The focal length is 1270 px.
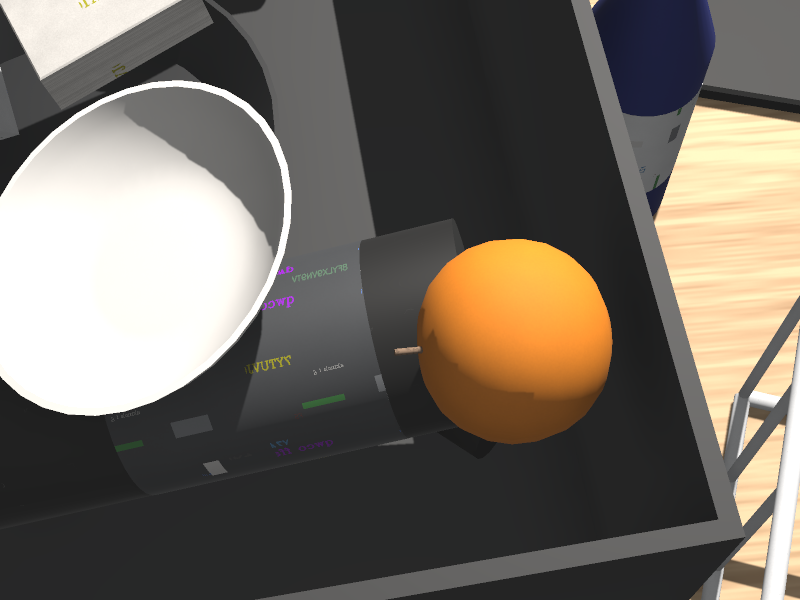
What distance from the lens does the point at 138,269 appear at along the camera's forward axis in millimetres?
534

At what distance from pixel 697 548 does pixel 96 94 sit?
1.539ft

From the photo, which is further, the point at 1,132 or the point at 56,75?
the point at 1,132

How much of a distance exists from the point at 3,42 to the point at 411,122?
242 mm

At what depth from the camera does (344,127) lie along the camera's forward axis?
0.728 metres

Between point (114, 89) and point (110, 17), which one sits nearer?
point (110, 17)

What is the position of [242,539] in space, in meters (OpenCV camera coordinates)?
(-0.078, 0.118, 0.627)

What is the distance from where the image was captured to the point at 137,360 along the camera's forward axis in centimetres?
51.4

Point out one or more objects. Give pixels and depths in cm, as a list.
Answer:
- bowl (138, 246): 53.9 cm

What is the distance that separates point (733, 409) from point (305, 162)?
0.269 metres

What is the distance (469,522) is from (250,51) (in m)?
0.281

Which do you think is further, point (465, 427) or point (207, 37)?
point (207, 37)

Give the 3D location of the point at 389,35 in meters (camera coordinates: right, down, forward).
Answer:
(-0.006, -0.157, 0.755)

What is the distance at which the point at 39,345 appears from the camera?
0.525 m

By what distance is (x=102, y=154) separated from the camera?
55.2cm

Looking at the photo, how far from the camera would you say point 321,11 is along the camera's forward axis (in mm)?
764

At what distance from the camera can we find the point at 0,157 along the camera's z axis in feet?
2.357

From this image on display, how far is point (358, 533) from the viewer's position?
0.627m
